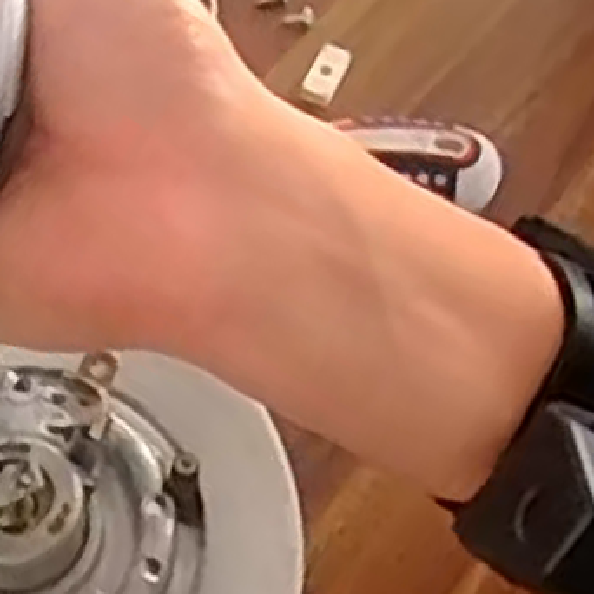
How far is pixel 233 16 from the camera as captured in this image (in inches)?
20.43

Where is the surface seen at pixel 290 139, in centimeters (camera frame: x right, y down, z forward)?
(-0.1, -3.3, 26.7)

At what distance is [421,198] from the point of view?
0.961ft

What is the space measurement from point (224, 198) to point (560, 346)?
0.084 m

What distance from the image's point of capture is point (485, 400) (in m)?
0.285

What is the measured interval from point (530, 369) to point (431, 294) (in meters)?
0.028

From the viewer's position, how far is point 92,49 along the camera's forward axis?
261 mm

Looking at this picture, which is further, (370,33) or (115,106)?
(370,33)

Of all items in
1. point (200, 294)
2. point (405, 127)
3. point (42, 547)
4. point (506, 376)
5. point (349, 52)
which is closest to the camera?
point (200, 294)

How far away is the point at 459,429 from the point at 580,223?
0.218 metres

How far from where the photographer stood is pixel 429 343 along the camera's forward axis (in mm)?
277

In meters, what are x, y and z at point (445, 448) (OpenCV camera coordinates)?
(0.032, 0.033, 0.287)

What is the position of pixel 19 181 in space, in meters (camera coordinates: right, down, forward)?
(-0.059, -0.024, 0.269)

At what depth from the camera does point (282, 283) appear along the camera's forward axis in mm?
261

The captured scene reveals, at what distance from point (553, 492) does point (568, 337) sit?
5.1 centimetres

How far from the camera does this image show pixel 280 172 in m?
0.263

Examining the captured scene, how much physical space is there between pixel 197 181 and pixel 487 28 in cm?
29.4

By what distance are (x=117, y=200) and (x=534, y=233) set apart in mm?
116

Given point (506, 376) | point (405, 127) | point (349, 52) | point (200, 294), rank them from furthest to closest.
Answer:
point (349, 52) → point (405, 127) → point (506, 376) → point (200, 294)

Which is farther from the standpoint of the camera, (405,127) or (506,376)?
(405,127)

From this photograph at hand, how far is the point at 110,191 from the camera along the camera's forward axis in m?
0.255

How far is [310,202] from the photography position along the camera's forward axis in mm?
265
